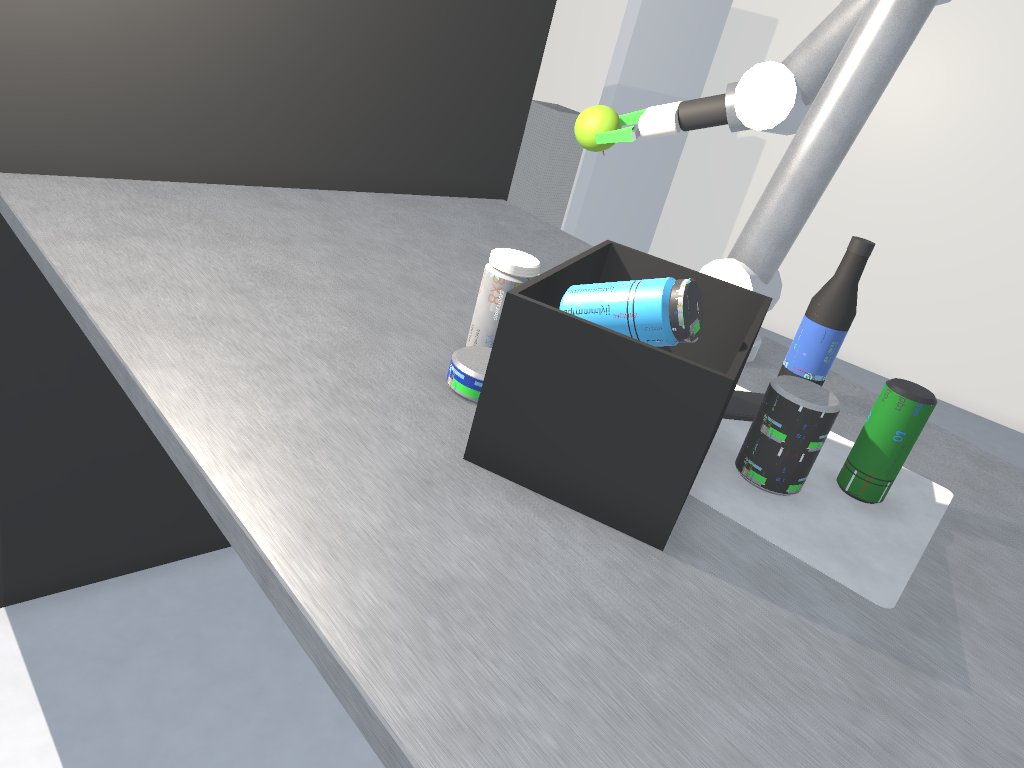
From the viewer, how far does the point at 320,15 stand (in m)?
1.290

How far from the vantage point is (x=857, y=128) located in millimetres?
1012

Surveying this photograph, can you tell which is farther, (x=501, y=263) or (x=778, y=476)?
(x=501, y=263)

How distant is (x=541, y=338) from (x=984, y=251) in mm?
3771

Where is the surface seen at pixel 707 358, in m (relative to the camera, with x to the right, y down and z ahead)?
(0.229, -0.030, 0.907)

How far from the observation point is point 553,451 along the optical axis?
0.688 m

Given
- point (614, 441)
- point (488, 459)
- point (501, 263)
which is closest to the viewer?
point (614, 441)

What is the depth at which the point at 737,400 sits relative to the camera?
1007 mm

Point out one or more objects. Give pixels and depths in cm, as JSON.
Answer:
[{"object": "jar", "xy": [642, 308], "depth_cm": 67.2}, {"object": "bottle", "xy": [828, 318], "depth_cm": 102.1}]

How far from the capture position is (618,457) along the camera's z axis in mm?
664

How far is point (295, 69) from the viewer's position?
1306mm

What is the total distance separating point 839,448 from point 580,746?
63.7cm

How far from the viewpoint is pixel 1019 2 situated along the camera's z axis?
3.360 meters

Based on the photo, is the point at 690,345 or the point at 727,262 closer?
the point at 690,345

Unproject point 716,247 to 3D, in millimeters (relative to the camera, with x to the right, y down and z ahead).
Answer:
(1131, -755, 4291)

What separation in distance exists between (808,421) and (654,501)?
0.218 metres

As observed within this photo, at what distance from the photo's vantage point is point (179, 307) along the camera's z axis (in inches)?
34.05

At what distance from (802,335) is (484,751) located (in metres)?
0.777
